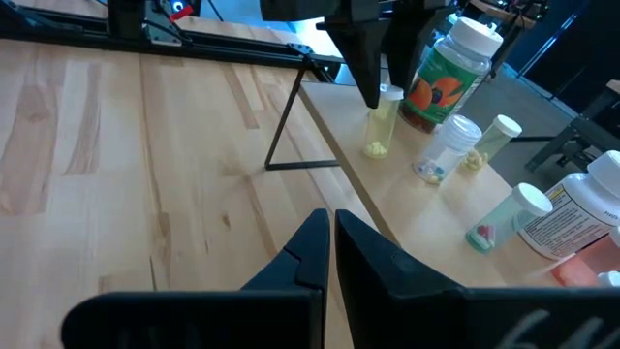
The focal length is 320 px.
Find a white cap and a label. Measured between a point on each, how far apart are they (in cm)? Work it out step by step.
White cap: at (472, 34), depth ≈ 30.2 cm
Label: at (444, 82), depth ≈ 32.7 cm
Difference across the image ≈ 4.3 cm
Depth difference = 32.7 - 30.2 = 2.5 cm
Total distance = √(difference across the image² + depth difference²) = √(4.3² + 2.5²) = 5.0 cm
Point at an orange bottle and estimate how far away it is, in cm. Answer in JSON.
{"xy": [595, 261], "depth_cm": 24.2}
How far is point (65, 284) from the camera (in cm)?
27.2
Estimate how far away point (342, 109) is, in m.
0.340
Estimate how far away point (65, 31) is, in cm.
48.5
